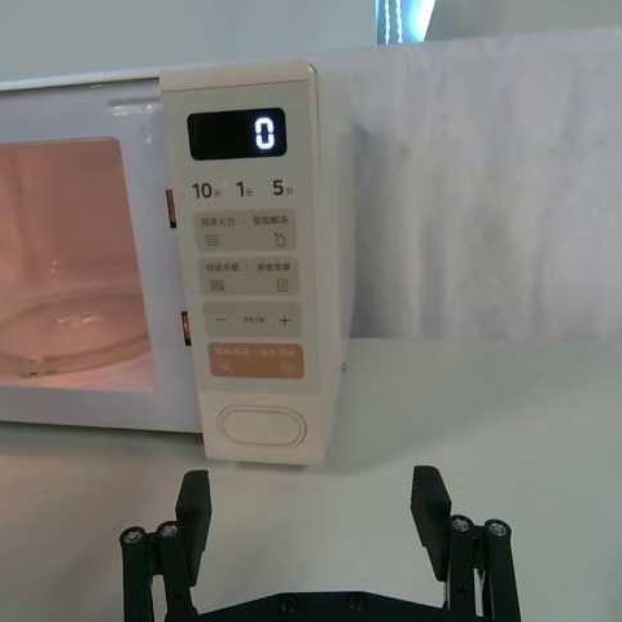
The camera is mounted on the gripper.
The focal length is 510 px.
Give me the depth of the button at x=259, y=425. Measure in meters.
0.324 meters
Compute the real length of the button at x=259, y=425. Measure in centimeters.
5.8 centimeters
